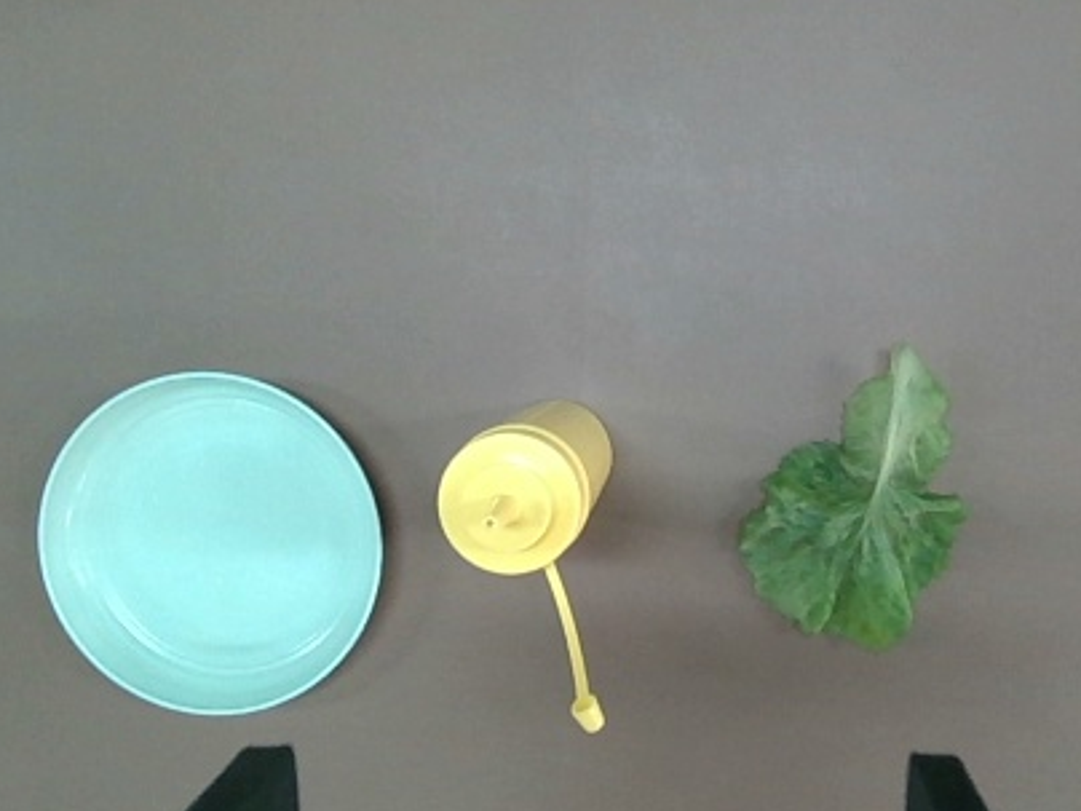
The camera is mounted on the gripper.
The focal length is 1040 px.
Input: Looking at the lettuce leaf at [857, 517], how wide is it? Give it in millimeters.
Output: 140 mm
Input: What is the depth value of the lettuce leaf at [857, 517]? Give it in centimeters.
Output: 58.1 cm
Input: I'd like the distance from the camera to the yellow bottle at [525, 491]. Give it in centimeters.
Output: 43.6 cm
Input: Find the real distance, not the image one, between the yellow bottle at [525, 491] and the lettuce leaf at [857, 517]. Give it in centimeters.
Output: 22.1 cm
